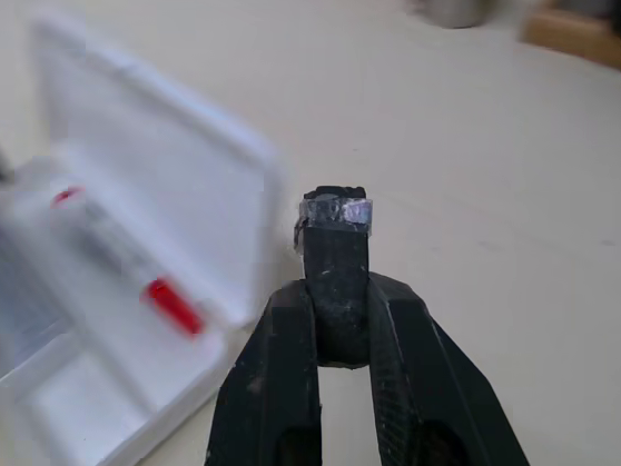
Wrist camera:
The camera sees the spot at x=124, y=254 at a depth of 23.5 cm.
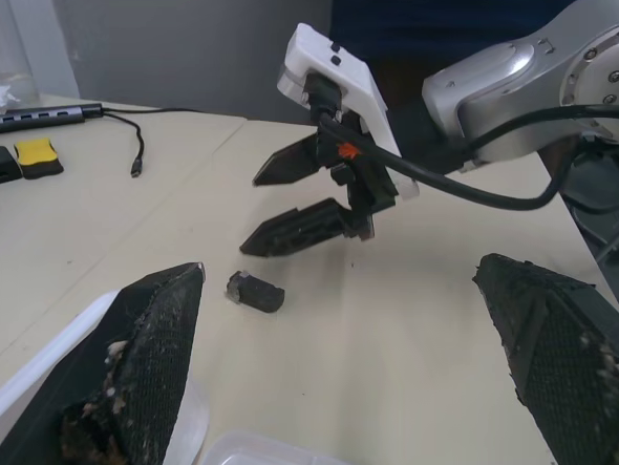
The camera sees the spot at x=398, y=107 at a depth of 24.5 cm.
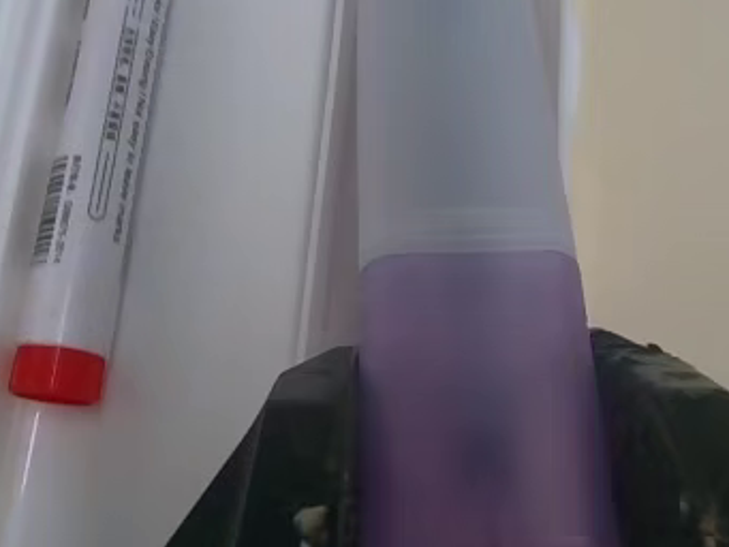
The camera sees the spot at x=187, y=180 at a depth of 14.9 cm.
